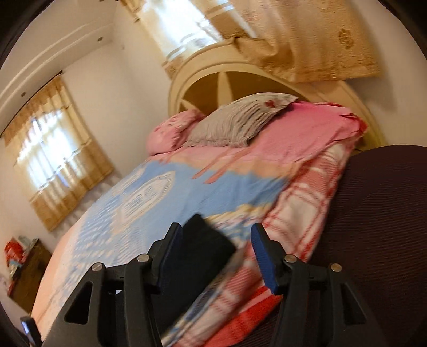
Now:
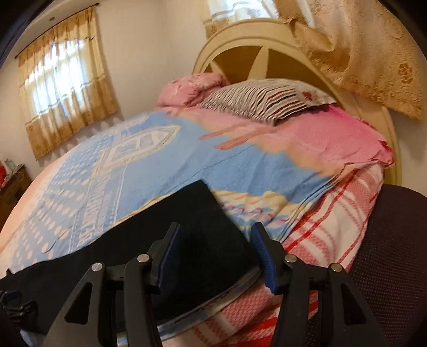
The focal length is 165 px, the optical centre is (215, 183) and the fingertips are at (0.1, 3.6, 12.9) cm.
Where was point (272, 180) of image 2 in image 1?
[244, 195]
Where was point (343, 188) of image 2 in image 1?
[297, 181]
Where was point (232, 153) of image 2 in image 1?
[217, 184]
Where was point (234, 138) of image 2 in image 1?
[218, 169]
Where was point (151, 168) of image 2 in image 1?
[161, 215]
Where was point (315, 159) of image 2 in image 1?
[275, 167]
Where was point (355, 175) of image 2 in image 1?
[309, 166]
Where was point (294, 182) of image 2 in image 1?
[258, 191]
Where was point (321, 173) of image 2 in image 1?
[279, 177]
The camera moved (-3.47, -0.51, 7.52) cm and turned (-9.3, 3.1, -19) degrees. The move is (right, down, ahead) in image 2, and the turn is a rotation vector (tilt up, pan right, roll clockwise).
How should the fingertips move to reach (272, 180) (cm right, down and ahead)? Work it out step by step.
In image 1: (244, 195)
Lens distortion: small
Without the rotation = (244, 195) rotated by (9.3, -3.1, 19) degrees = (234, 176)
Parallax in x = 234 - 272 = -38 px
Pixels from centre = 234 - 215 = 19 px
Depth = (focal length * move right - pixels from centre * move ahead) / parallax = (165 * (-3.47) - 19 * 7.52) / (-38) = (-572.55 - 142.88) / (-38) = -715.43 / (-38) = 18.8 cm
Right of the camera ~ 6.9 cm
Down from the camera ~ -0.4 cm
Offset = (right, down, depth) - fingertips = (6.9, -0.4, 18.8) - (0.1, 3.6, 12.9) = (6.8, -4.0, 5.9) cm
If I closed now, would that point be between the fingertips? no
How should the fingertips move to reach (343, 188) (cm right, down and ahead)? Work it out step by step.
In image 1: (297, 181)
Lens distortion: too large to triangulate
Estimated depth ~ 14.1 cm
Right of the camera ~ 14.2 cm
Down from the camera ~ 0.5 cm
Offset = (right, down, depth) - fingertips = (14.2, 0.5, 14.1) - (0.1, 3.6, 12.9) = (14.1, -3.1, 1.2) cm
If I closed now, would that point be between the fingertips? no
